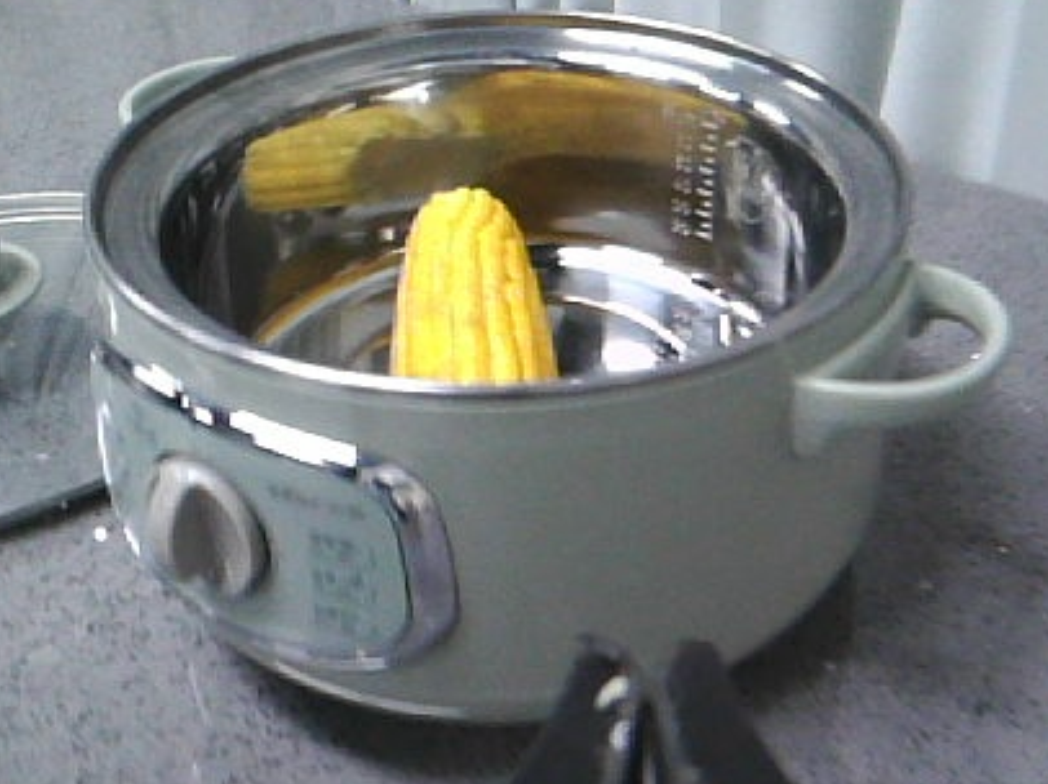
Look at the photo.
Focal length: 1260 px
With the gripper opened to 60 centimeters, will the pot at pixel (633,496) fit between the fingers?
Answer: Yes.
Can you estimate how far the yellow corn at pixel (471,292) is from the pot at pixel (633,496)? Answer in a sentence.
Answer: The distance from the pot at pixel (633,496) to the yellow corn at pixel (471,292) is 11.6 centimeters.
